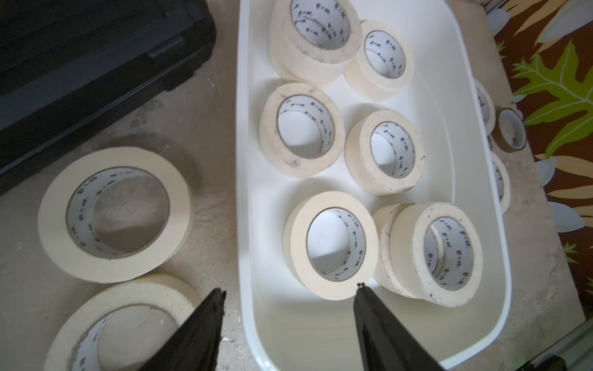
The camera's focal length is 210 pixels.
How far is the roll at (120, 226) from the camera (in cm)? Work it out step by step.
Actual size: about 11.6 cm
Edge pixels: (82, 157), (146, 272)
Size in pixels = sqrt((146 - 82)^2 + (272 - 157)^2) = 132 px
Distance from the camera = focal length * actual size / size in pixels = 210 * 11.6 / 132 = 18.5 cm
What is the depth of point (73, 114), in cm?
18.3
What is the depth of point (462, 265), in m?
0.266
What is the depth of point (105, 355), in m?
0.199
